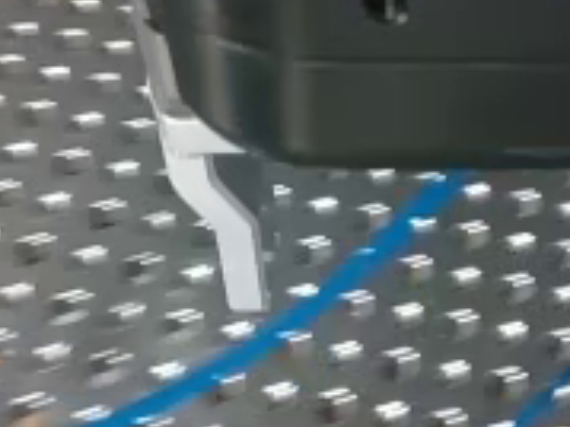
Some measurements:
### Give me the direct distance from pixel (23, 422) to pixel (514, 30). [m]
0.19

### Let me know the depth of pixel (87, 81). [m]
0.29

### Pixel (514, 30) nearer to the lens than pixel (160, 355)?
Yep

### Estimate depth: pixel (23, 422). [m]
0.23

